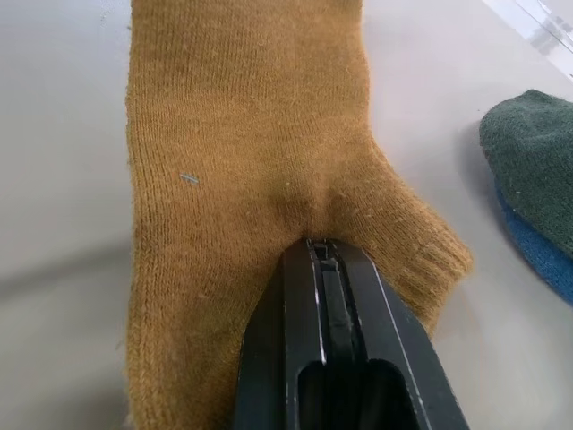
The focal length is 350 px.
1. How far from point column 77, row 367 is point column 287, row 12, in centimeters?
Best guess: 11.3 centimeters.
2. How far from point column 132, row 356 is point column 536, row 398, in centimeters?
Best guess: 10.6 centimeters.
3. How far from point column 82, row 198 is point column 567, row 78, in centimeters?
Best guess: 23.7 centimeters.
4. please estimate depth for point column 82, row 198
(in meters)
That's 0.087 meters.
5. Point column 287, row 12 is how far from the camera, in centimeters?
Somewhere near 11.2 centimeters.
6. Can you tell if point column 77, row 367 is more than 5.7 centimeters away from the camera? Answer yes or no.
Yes.
